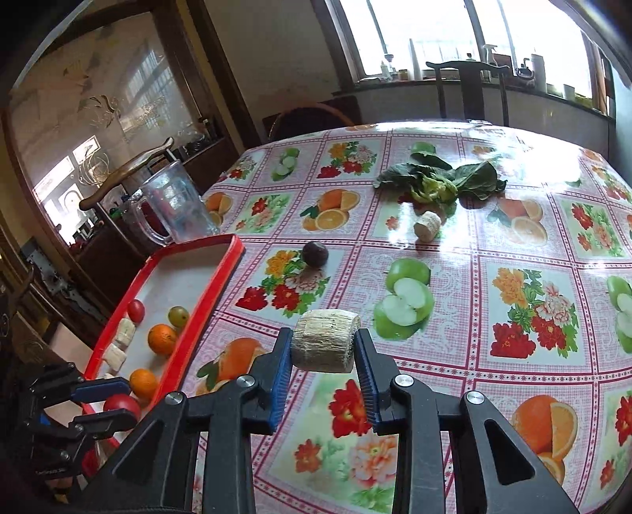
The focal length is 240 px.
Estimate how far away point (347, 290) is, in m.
0.225
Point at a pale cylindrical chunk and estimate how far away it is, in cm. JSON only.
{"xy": [323, 332], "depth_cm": 10.7}
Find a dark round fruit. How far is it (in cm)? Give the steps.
Position in the image: (315, 252)
Opposite edges: (301, 254), (328, 254)
Apparent size = 328 − 301 = 27 px
Real size ≈ 2.7 cm
Depth = focal length × real size / apparent size = 240 × 2.7 / 27 = 24.0 cm
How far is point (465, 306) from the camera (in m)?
0.174
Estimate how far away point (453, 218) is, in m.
0.243
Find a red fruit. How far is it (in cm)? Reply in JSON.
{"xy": [134, 309], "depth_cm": 27.5}
